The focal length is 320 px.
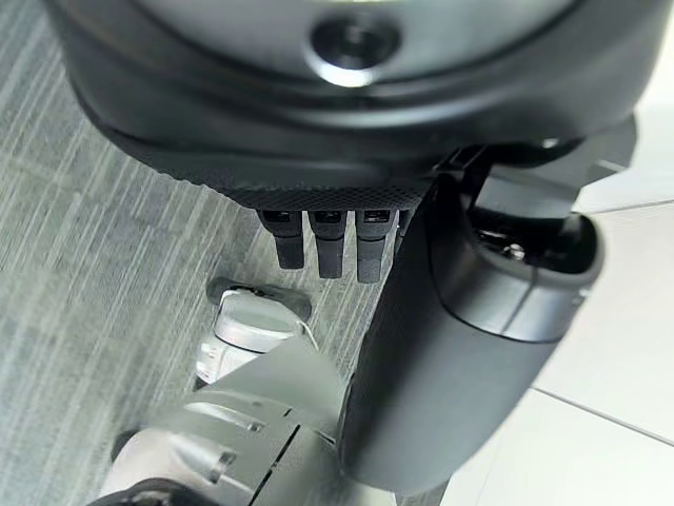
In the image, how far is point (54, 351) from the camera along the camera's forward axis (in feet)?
1.775

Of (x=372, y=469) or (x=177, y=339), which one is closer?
(x=372, y=469)

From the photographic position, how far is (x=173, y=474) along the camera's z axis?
11.3cm

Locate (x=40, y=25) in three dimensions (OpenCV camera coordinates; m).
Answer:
(-0.493, -0.382, 0.487)

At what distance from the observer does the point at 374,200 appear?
0.089 metres

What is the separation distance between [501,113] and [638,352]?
0.647 metres

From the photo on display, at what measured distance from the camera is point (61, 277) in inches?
20.99

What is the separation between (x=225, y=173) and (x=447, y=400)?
0.069 metres

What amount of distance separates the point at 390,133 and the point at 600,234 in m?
0.044

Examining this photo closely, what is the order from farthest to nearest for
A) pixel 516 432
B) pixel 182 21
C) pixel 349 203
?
1. pixel 516 432
2. pixel 349 203
3. pixel 182 21

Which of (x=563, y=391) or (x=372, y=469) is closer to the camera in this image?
(x=372, y=469)

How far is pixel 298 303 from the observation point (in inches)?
25.15

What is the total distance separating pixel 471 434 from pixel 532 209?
0.055 m

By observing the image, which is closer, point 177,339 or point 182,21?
point 182,21

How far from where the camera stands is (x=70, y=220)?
0.528m

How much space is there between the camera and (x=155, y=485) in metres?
0.110

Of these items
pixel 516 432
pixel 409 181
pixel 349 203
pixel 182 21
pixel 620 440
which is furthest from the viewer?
pixel 516 432

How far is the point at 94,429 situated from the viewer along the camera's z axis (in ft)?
1.869

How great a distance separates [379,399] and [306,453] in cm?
6.2

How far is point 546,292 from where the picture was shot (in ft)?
0.184

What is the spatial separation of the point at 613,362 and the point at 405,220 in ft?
1.968

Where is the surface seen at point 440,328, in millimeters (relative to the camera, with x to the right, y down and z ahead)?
(18, 13, 65)

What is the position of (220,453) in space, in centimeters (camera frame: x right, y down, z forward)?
(-4.9, 6.9, 11.9)
